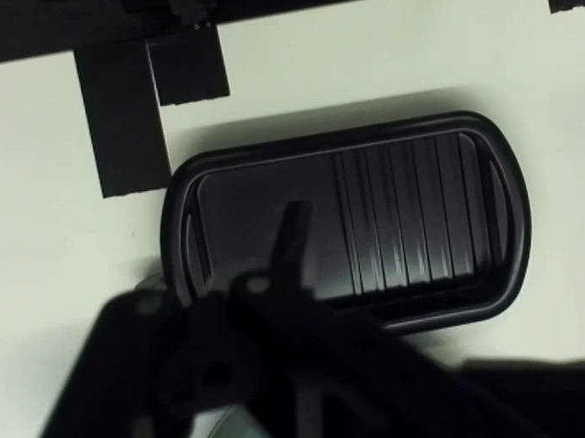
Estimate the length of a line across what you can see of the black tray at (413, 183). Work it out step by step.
Real span ≈ 26.0 cm
Opposite edges: (164, 265), (527, 207)
Apparent span = √((527 − 164)² + (265 − 207)²) = 368 px
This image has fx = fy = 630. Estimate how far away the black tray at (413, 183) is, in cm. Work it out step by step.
Depth = focal length × real span / apparent span = 630 × 26.0 / 368 = 44.5 cm
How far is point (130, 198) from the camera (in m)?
0.459
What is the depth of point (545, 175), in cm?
48.2
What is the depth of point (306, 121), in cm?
46.5
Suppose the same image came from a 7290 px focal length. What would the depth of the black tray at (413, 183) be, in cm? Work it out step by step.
Depth = focal length × real span / apparent span = 7290 × 26.0 / 368 = 515.1 cm
